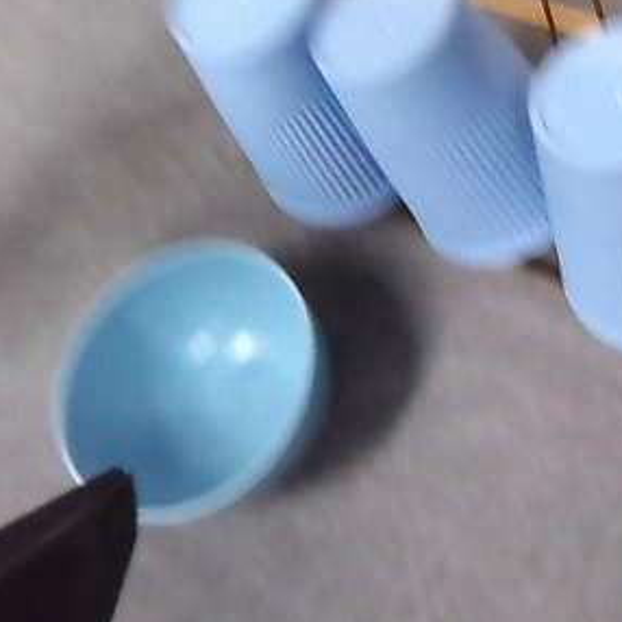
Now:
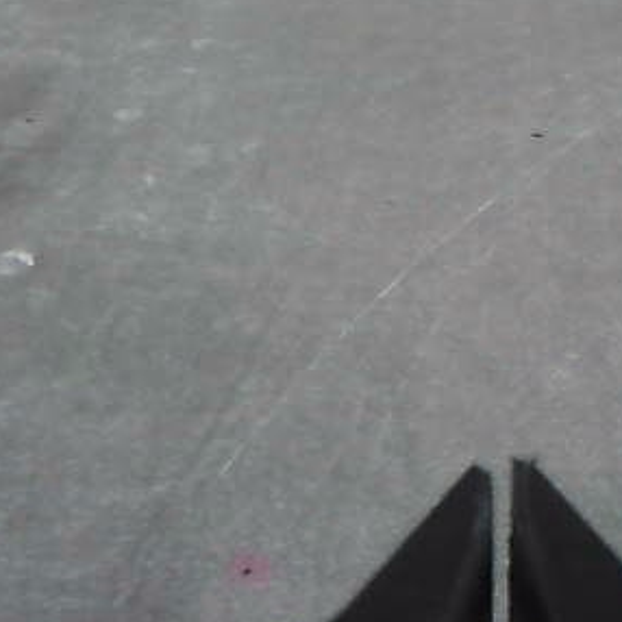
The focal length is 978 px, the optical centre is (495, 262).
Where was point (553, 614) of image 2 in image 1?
on the gripper
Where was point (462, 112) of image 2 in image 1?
out of view
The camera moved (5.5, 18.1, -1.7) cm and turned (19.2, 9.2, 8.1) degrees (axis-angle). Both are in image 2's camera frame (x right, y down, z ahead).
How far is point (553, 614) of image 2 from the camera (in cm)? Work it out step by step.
Same point in image 1: it moves with the camera, so can't triangulate
Estimated depth ≈ 8.7 cm
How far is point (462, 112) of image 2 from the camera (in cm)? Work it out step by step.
Same point in image 1: out of view, so can't triangulate
Estimated depth ≈ 47.8 cm
